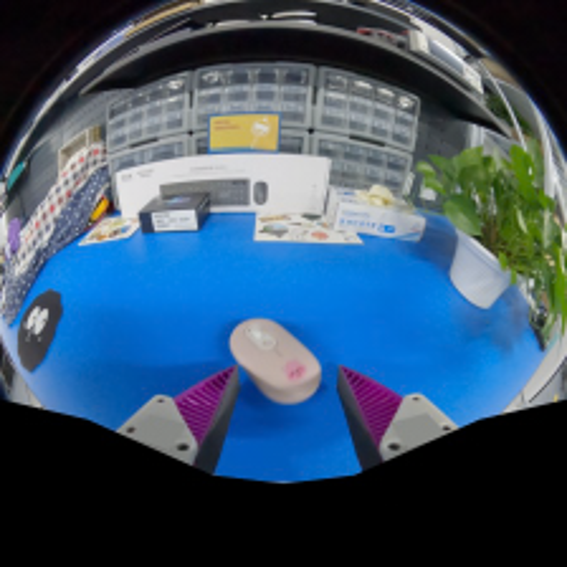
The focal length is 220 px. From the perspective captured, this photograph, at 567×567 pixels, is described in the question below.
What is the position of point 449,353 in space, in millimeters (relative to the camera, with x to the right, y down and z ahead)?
(222, 94, 222)

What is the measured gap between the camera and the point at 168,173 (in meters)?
0.41

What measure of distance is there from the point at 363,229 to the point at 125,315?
465 millimetres

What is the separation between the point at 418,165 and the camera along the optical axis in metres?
0.28

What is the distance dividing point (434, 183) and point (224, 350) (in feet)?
1.26

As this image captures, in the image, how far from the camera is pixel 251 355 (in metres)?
0.19

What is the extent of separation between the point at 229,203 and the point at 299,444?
1.570ft

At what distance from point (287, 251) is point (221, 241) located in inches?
4.88

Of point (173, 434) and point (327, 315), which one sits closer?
point (173, 434)

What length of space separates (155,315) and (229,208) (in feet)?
1.05

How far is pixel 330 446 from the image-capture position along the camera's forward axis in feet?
0.49

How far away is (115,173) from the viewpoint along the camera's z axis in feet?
1.43

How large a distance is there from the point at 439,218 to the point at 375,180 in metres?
0.37

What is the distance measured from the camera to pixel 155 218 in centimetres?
39.3

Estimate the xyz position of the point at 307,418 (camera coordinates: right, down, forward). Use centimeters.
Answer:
(2.1, 12.2, 17.1)

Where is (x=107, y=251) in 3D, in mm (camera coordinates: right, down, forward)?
(-377, -66, 355)

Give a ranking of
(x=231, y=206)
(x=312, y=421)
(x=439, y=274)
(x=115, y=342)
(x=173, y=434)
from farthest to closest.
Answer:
(x=231, y=206), (x=439, y=274), (x=115, y=342), (x=312, y=421), (x=173, y=434)

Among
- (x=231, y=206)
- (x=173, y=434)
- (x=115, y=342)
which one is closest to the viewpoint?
(x=173, y=434)

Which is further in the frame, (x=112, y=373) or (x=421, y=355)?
(x=421, y=355)

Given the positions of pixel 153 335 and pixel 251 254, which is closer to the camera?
pixel 153 335

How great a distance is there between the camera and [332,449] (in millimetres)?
147

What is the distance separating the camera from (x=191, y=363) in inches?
8.09

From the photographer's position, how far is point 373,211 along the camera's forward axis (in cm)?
41.8
